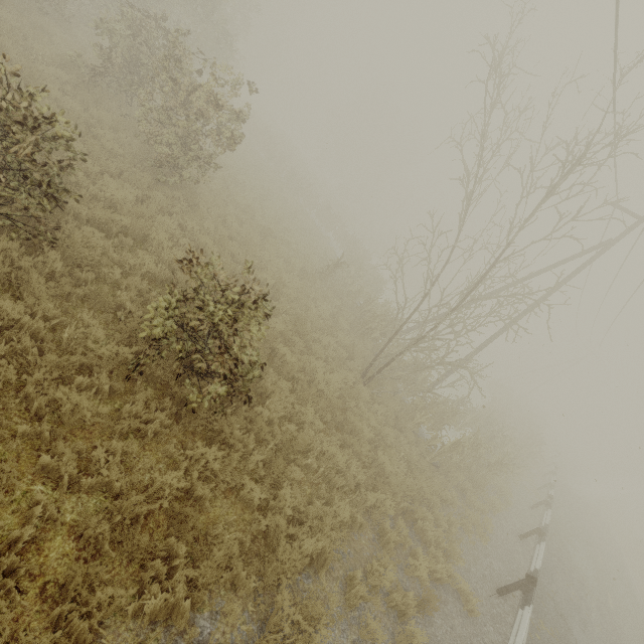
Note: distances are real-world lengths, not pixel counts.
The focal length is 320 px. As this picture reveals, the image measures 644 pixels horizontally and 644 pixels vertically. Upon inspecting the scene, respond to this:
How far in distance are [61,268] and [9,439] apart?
10.5 ft

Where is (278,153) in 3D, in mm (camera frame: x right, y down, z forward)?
(-4155, -15998, 30562)

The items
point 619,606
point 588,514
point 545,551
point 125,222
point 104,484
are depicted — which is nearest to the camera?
point 104,484

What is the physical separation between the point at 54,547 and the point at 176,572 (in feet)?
4.43

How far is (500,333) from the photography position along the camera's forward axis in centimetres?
1566

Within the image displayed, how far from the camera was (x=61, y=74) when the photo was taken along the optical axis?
10297 millimetres

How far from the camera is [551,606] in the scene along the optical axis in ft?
34.2

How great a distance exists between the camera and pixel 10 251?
4852 millimetres

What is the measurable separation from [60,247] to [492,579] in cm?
1348

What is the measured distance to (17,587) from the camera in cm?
315

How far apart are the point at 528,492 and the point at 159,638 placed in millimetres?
21086

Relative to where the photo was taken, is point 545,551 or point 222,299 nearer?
point 222,299

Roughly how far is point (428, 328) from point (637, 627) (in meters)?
25.5

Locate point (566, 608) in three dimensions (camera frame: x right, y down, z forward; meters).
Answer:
(8.37, 9.82, 11.05)

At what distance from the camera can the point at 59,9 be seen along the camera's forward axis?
12.9 metres

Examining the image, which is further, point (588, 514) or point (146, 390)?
point (588, 514)

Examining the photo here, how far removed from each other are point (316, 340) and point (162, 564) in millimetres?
8293

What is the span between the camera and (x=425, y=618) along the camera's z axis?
643cm

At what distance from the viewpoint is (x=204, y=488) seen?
16.1ft

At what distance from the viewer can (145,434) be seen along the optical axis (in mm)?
4988

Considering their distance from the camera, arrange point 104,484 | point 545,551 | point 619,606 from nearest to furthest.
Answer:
1. point 104,484
2. point 545,551
3. point 619,606

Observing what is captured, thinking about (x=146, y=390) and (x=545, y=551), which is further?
(x=545, y=551)

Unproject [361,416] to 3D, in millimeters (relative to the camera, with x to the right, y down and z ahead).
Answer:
(1285, 3043, 10414)
